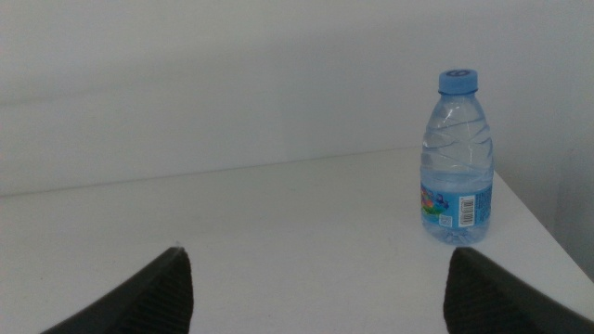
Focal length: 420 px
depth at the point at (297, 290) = 0.39 meters
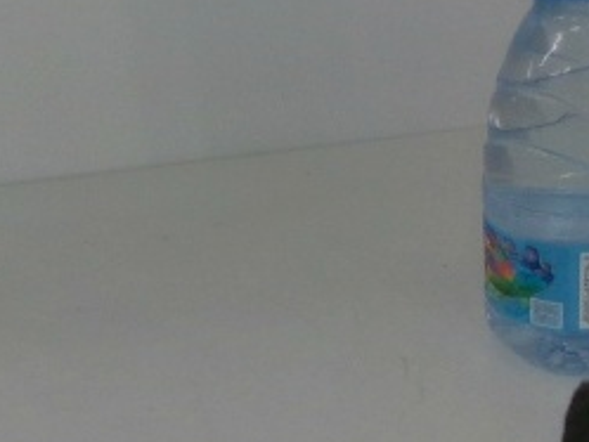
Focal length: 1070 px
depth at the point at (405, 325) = 0.48 meters
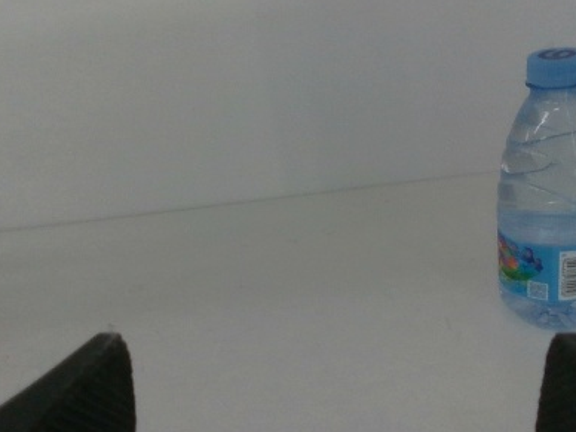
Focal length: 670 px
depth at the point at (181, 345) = 0.45 meters
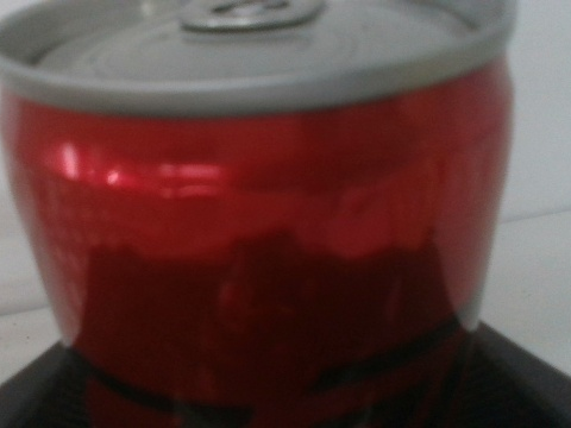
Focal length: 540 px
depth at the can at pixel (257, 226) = 0.27 meters
